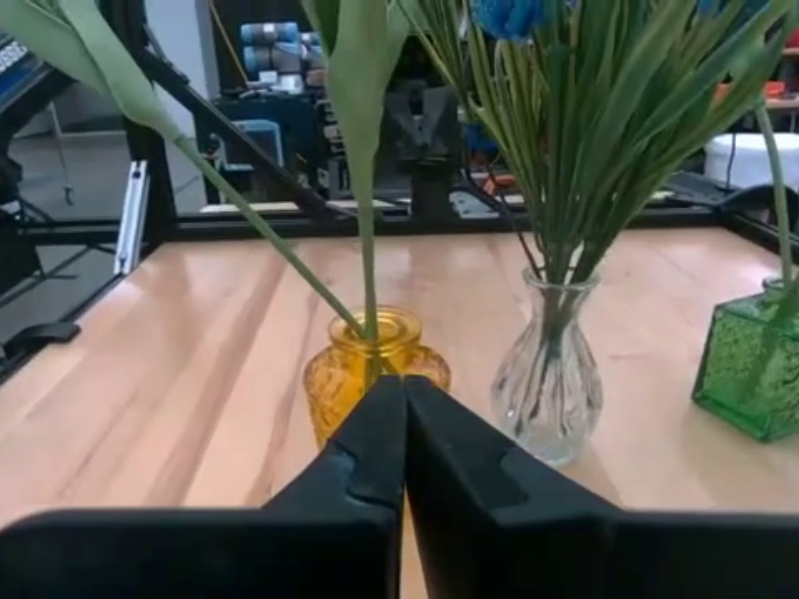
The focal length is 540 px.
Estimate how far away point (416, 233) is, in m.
0.707
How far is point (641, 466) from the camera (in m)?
0.302
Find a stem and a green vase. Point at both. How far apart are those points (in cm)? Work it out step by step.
Stem: at (786, 238), depth ≈ 30.3 cm
Green vase: at (778, 346), depth ≈ 29.5 cm
Gap in the image plane ≈ 6.2 cm
Depth gap = 30.3 - 29.5 = 0.8 cm
Straight-line distance = sqrt(gap in the image plane^2 + depth gap^2) = sqrt(6.2^2 + 0.8^2) = 6.3 cm
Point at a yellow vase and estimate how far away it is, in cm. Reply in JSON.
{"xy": [335, 375], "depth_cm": 26.1}
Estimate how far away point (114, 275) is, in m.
0.628
